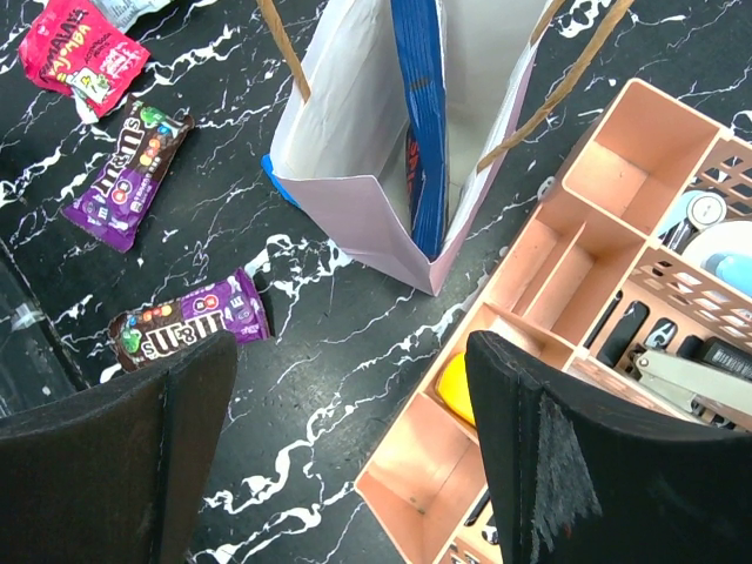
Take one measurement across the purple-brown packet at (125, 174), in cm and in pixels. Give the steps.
Physical size: about 11.8 cm
Opposite edges: (94, 235), (158, 111)
Apparent size = sqrt((158 - 94)^2 + (235 - 111)^2) = 140 px
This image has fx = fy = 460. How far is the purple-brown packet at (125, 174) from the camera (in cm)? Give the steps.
Depth = focal length * physical size / apparent size = 460 * 11.8 / 140 = 38.8 cm
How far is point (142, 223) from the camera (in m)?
0.399
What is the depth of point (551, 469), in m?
0.085
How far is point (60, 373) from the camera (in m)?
0.397
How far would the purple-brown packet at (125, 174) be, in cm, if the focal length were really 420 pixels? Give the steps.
Depth = focal length * physical size / apparent size = 420 * 11.8 / 140 = 35.4 cm
